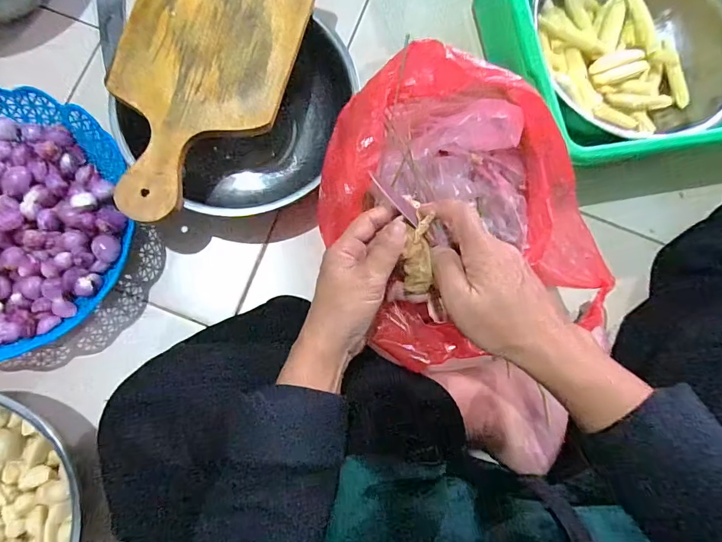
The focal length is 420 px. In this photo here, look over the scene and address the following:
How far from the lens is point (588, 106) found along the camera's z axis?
536 millimetres

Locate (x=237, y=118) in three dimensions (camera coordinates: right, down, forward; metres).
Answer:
(-0.126, -0.155, 0.412)

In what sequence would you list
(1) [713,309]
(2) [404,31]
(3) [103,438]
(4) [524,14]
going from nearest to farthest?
(3) [103,438], (4) [524,14], (1) [713,309], (2) [404,31]

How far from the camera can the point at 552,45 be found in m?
0.56

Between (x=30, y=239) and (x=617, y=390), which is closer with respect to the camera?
(x=617, y=390)

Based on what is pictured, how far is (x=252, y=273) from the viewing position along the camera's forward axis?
1.624 feet

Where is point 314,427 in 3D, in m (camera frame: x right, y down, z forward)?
(-0.042, 0.132, 0.364)

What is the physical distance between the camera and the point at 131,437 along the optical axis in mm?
329

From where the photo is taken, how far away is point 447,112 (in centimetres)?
39.6

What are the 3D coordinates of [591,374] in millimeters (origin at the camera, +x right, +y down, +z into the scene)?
(147, 66, 299)

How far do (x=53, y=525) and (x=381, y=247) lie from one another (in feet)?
1.32

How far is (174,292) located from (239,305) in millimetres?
79

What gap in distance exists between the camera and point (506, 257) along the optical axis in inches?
12.75

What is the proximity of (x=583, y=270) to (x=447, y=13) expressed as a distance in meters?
0.39

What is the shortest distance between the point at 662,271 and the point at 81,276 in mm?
685

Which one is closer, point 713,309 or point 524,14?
point 524,14

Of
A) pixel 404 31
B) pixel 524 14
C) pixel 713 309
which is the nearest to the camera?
pixel 524 14

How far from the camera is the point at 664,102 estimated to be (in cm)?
59.2

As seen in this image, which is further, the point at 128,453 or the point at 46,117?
the point at 46,117

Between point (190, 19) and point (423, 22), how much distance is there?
30.9 cm

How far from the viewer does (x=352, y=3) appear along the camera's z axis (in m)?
0.56

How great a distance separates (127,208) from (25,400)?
247 mm

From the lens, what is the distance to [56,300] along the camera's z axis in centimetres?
41.3
